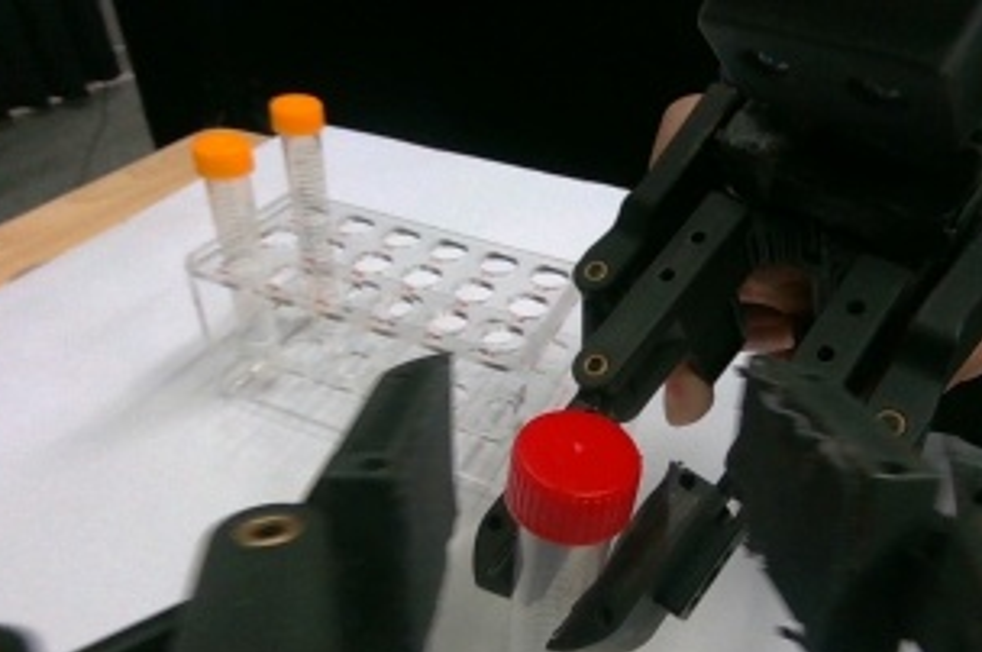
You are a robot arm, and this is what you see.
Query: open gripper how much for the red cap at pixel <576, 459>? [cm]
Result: 1.9 centimetres
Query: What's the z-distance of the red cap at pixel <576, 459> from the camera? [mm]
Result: 108 millimetres
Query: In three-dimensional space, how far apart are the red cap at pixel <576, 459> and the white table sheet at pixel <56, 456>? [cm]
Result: 28.0 centimetres
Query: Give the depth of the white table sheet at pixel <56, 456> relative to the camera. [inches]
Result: 11.6 inches
